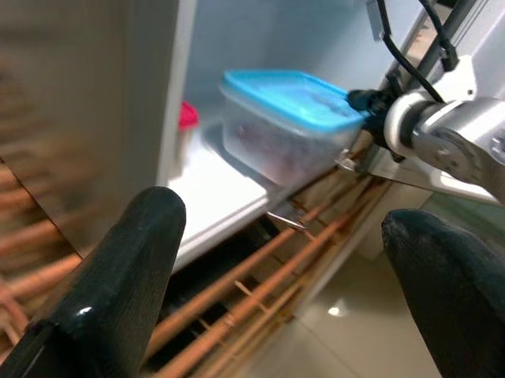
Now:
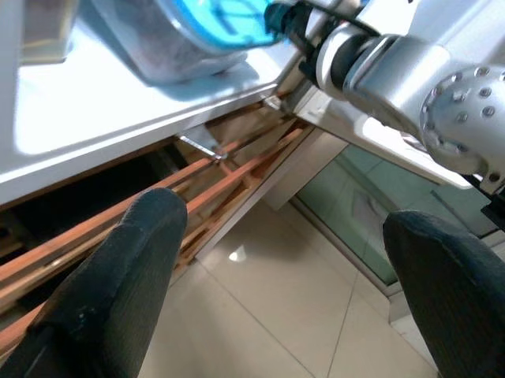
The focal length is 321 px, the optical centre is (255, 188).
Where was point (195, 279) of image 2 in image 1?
[295, 338]
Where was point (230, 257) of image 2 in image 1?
[331, 313]
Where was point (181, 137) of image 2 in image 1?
[269, 212]
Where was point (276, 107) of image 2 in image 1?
[351, 169]
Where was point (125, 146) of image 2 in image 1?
[228, 229]
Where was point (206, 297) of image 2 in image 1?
[308, 355]
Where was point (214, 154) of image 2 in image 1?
[297, 223]
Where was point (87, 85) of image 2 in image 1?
[199, 187]
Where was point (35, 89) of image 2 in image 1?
hidden
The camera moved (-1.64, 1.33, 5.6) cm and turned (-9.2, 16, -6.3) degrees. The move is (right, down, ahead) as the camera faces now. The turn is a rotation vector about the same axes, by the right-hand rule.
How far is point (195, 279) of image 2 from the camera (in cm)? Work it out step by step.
Same point in image 1: (295, 338)
Lens distortion: small
Without the rotation = (295, 338) rotated by (9.2, -16, 6.3) degrees = (192, 279)
Disparity in x = 192 − 195 = -3 px, too small to triangulate
Depth by eye ≈ 90.6 cm
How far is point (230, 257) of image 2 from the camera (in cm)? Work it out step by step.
Same point in image 1: (331, 313)
Lens distortion: small
Without the rotation = (331, 313) rotated by (9.2, -16, 6.3) degrees = (228, 257)
Disparity in x = 228 − 230 = -2 px, too small to triangulate
Depth by eye ≈ 100.2 cm
